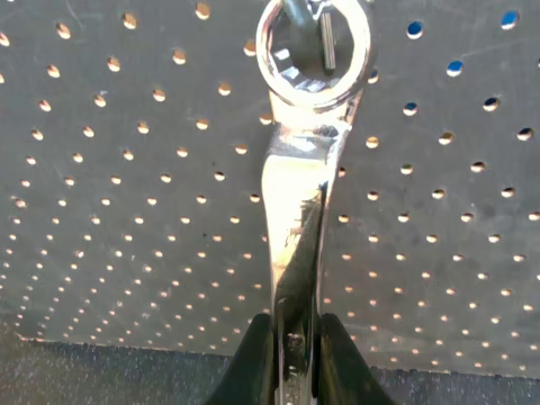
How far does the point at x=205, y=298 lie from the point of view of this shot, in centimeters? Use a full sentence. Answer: The point at x=205, y=298 appears at a camera distance of 22.9 cm.
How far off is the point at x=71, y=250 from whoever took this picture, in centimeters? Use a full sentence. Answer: Measured from the camera, the point at x=71, y=250 is 22.0 cm away.
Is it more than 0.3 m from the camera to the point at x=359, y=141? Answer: No
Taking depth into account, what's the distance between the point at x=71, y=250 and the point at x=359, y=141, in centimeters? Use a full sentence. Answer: Measured in 3D, the distance from the point at x=71, y=250 to the point at x=359, y=141 is 18.0 cm.
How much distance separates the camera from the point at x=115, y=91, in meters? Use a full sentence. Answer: The depth of the point at x=115, y=91 is 0.141 m.
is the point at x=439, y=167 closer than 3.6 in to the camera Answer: No
